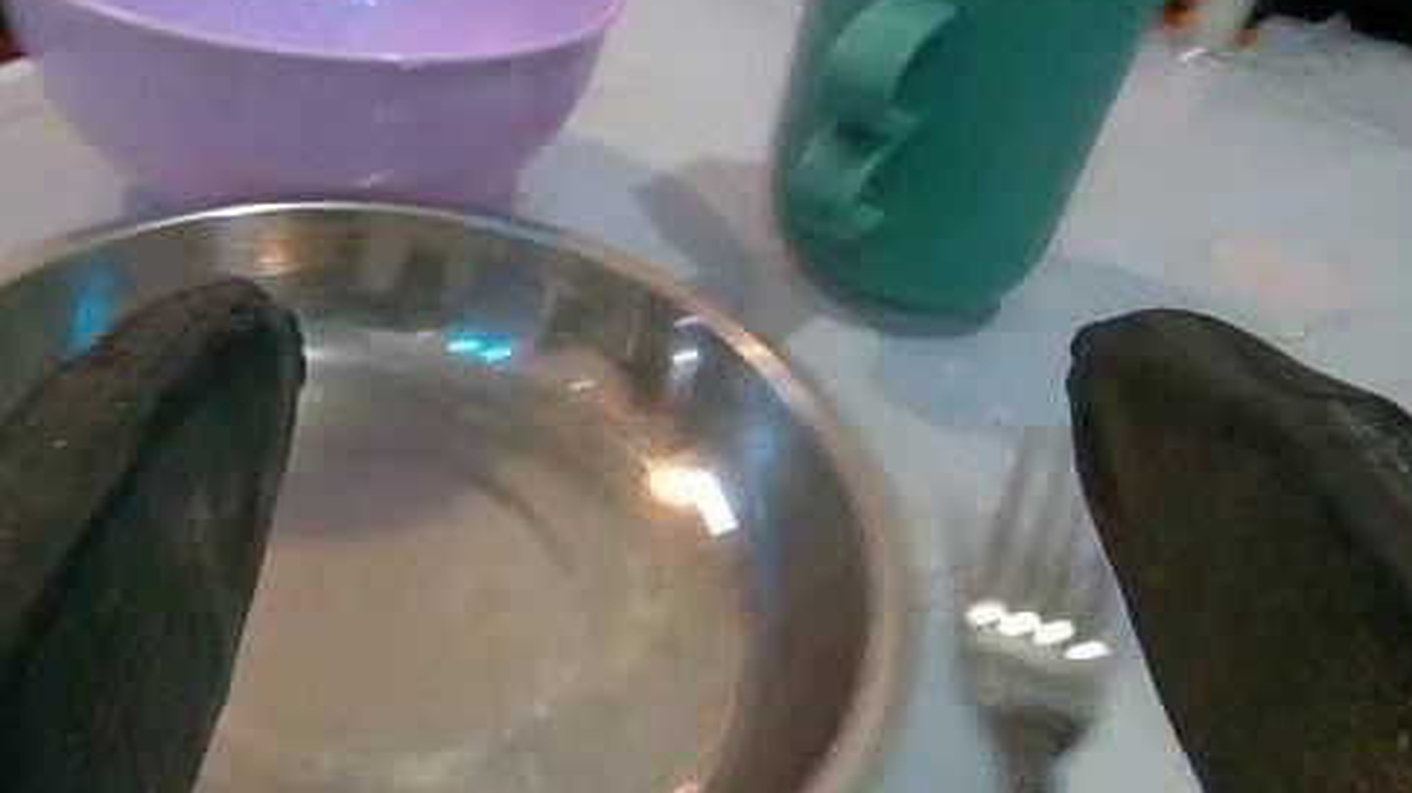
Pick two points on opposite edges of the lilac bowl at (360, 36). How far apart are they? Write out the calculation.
Physical size ≈ 11.9 cm
Opposite edges: (10, 26), (599, 43)
Apparent size = √((599 − 10)² + (43 − 26)²) = 589 px
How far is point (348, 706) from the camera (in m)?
0.172
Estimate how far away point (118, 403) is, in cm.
7.1
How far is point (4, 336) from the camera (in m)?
0.189
